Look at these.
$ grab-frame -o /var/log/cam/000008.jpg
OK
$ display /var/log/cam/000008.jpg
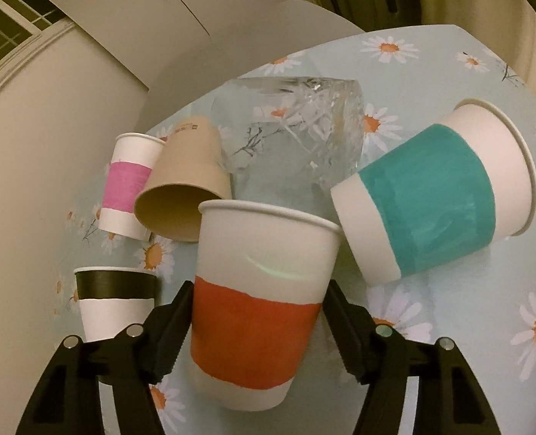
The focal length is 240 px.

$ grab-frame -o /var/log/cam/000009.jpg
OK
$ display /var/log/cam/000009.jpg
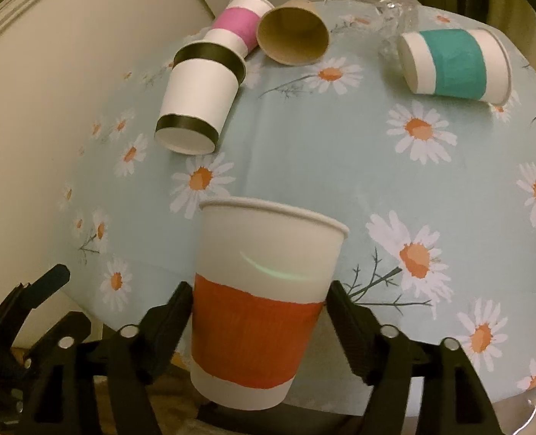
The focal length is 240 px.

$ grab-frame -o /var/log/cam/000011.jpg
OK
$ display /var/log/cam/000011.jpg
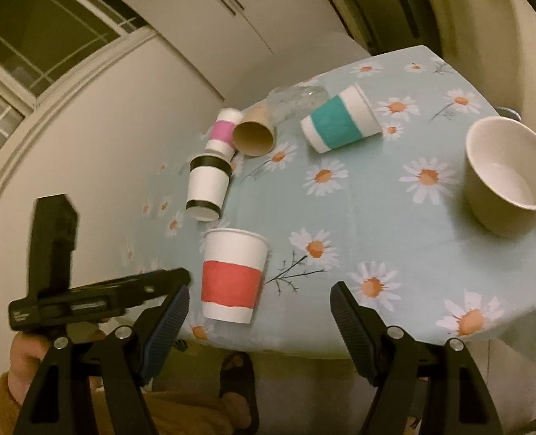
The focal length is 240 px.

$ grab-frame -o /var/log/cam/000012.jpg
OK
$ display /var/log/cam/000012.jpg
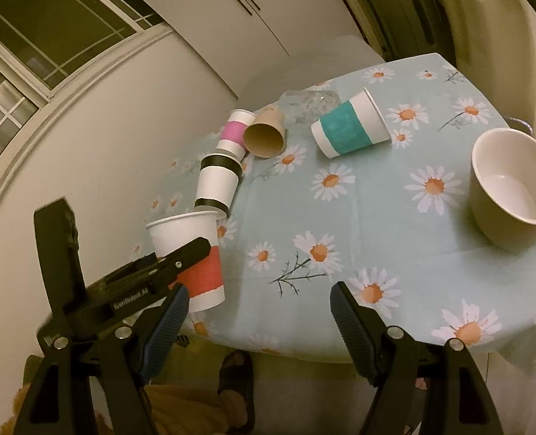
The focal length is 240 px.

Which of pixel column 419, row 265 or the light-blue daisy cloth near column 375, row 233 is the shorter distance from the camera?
Pixel column 419, row 265
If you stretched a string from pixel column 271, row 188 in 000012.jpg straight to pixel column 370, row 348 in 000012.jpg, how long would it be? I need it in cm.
29.8 cm
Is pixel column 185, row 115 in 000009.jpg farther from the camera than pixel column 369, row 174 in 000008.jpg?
Yes
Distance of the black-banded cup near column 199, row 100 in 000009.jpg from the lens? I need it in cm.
15.9 cm
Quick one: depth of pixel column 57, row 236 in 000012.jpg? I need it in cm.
11.7 cm
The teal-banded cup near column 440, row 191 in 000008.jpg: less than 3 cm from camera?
No
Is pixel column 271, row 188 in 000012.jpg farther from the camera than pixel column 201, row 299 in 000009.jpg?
Yes
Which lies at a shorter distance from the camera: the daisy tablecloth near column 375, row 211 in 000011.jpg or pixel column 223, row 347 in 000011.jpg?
The daisy tablecloth near column 375, row 211 in 000011.jpg
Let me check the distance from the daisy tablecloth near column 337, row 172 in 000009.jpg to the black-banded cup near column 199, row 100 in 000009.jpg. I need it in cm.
11.6 cm
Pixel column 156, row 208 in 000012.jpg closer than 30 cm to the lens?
No
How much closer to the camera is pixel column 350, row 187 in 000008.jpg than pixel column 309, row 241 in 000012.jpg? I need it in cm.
16.9 cm
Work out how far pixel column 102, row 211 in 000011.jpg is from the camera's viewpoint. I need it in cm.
73.5 cm
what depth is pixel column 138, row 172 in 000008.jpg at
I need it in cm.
17.8 cm
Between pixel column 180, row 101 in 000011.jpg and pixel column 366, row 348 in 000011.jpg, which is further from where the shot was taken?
Pixel column 180, row 101 in 000011.jpg
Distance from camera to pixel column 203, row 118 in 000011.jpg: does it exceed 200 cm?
No
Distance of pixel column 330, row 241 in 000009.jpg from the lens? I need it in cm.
9.1 cm
